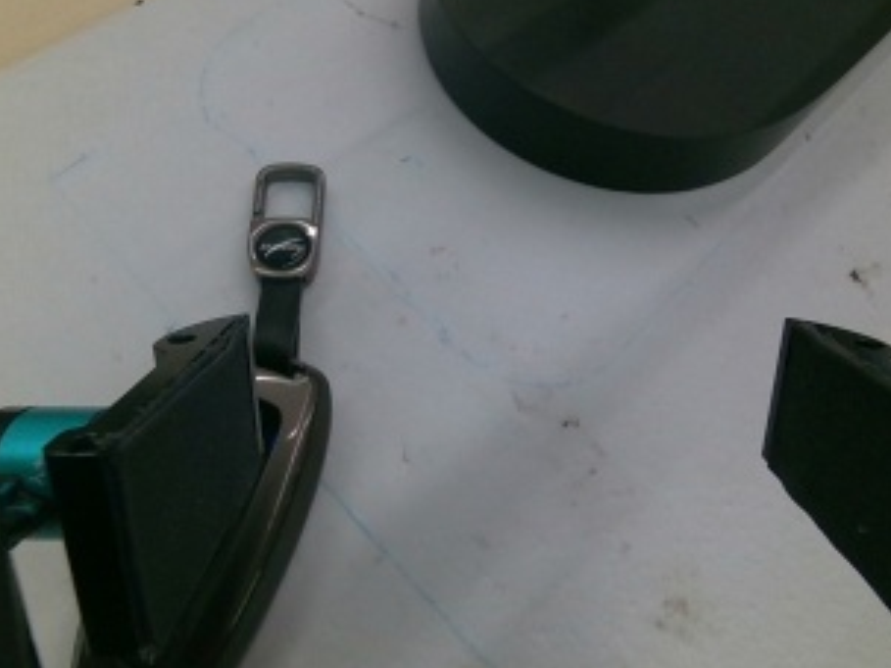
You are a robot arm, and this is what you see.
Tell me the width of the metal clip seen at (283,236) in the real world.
Around 1.9 cm across.
